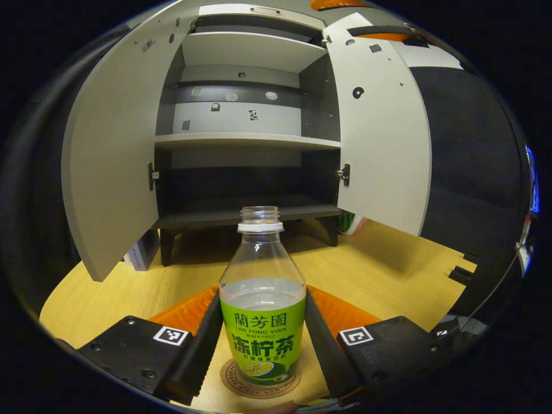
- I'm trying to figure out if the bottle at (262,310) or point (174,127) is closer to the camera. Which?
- Closer: the bottle at (262,310)
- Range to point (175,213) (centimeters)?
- Roughly 39.9 cm.
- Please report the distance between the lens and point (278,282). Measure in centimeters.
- Around 10.9 cm.
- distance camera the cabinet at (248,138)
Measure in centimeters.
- Close to 36.4 cm.
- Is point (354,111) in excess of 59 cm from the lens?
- No.
